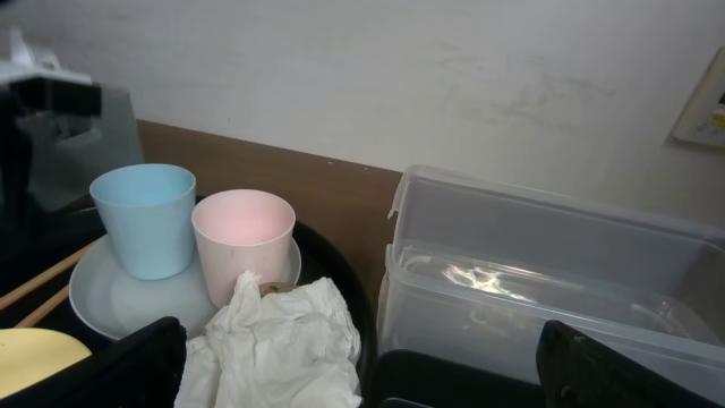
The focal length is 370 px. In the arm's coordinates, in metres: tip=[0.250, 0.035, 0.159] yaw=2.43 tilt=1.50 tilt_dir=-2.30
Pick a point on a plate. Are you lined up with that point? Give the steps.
Plate: pixel (119, 302)
Spot straight below the gripper: below the picture
Error right in the picture ≈ -0.179 m
Error up in the picture ≈ 0.159 m
Picture right, in the arm's axes = (cos(yaw), sin(yaw)) = (cos(2.43), sin(2.43)) = (-0.757, 0.653)
Picture up, in the arm's axes = (-sin(yaw), cos(yaw)) = (-0.653, -0.757)
Move = error right × picture right + error up × picture up = -0.179 × (-0.757, 0.653) + 0.159 × (-0.653, -0.757) = (0.032, -0.237) m
Goal = tip + move = (0.250, 0.035) + (0.032, -0.237) = (0.282, -0.202) m
Length of the move = √(0.032² + (-0.237)²) = 0.239 m
Lined up (within 0.02 m)? 0.239 ≥ 0.02, so no
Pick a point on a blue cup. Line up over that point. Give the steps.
Blue cup: pixel (142, 193)
Spot straight below the gripper: below the picture
Error right in the picture ≈ -0.190 m
Error up in the picture ≈ 0.234 m
Picture right, in the arm's axes = (cos(yaw), sin(yaw)) = (cos(2.43), sin(2.43)) = (-0.757, 0.653)
Picture up, in the arm's axes = (-sin(yaw), cos(yaw)) = (-0.653, -0.757)
Move = error right × picture right + error up × picture up = -0.190 × (-0.757, 0.653) + 0.234 × (-0.653, -0.757) = (-0.009, -0.301) m
Goal = tip + move = (0.250, 0.035) + (-0.009, -0.301) = (0.241, -0.266) m
Length of the move = √((-0.009)² + (-0.301)²) = 0.301 m
Lined up to begin with (within 0.02 m)? 0.301 ≥ 0.02, so no
